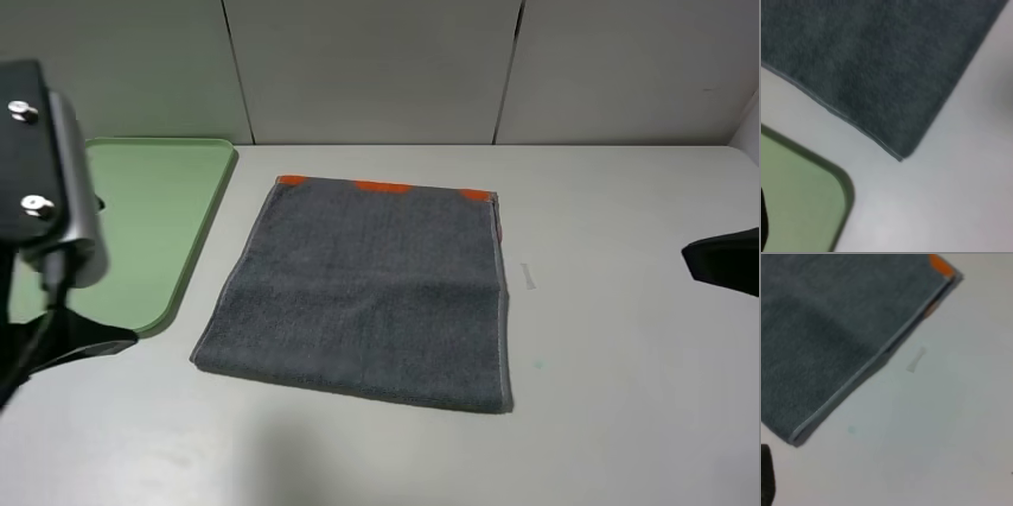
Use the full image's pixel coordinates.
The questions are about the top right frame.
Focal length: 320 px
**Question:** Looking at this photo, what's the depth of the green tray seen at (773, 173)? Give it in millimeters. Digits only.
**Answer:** 392

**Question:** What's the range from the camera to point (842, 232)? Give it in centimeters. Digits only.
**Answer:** 36.3

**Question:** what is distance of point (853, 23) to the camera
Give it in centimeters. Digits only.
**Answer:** 36.4

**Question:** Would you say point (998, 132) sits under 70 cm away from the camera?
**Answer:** Yes.

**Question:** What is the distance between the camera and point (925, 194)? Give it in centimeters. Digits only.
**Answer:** 33.5

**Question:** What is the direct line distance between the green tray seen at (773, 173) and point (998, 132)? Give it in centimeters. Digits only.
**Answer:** 26.4

